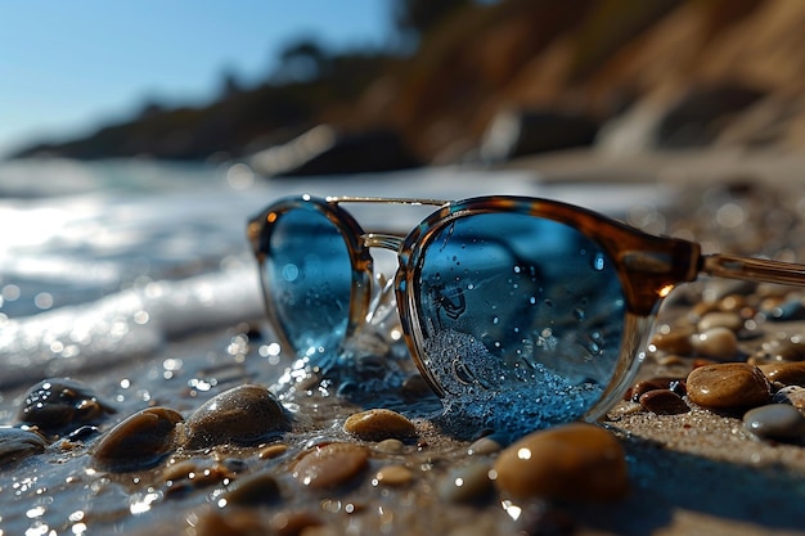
Say how much deeper the blue tinted lens near (520, 309) sits than the pebble near (563, 465). A rough figure will do.
=> ~5cm.
Which is more close to camera, the surface at (31, 458) or the surface at (804, 459)?
=> The surface at (804, 459).
How far does the surface at (355, 460) sit from the blue tinted lens near (520, 309)? A rough figure will do.
=> ~6cm.
Identify the one closer to the camera: the surface at (355, 373) or the surface at (355, 460).
=> The surface at (355, 460).
Length of the straight line joining the pebble near (563, 465) and the surface at (355, 373)? A rough figure will do.
=> ~11cm.
What's the 3D distance the surface at (31, 458) to the surface at (804, 459)? A rough figure will do.
=> ~18cm.
